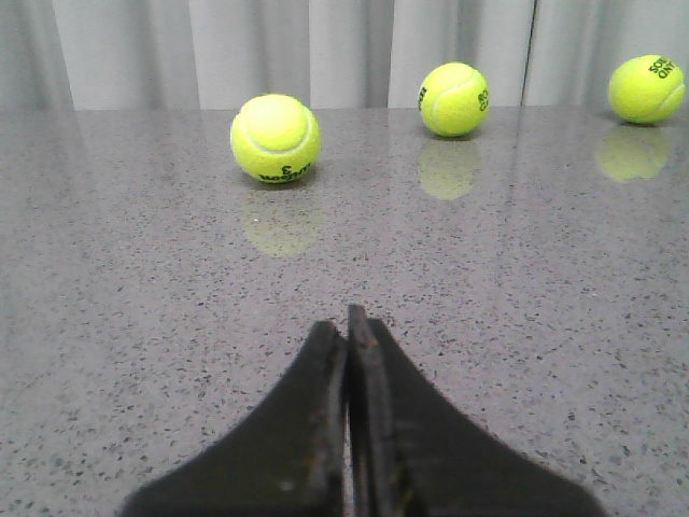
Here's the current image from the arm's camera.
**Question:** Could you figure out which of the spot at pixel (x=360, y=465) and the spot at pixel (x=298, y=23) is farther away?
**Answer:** the spot at pixel (x=298, y=23)

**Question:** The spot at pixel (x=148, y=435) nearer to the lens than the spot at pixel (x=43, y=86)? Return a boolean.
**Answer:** true

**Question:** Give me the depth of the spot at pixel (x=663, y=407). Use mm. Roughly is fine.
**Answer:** 199 millimetres

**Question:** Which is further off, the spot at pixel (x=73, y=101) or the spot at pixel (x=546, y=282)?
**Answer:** the spot at pixel (x=73, y=101)

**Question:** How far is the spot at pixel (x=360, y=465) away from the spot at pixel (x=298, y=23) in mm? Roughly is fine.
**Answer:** 582 millimetres

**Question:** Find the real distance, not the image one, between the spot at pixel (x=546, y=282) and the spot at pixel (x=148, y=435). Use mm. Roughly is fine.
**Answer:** 204 millimetres

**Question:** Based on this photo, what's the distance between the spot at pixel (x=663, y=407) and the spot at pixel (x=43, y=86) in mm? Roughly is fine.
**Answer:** 730 millimetres

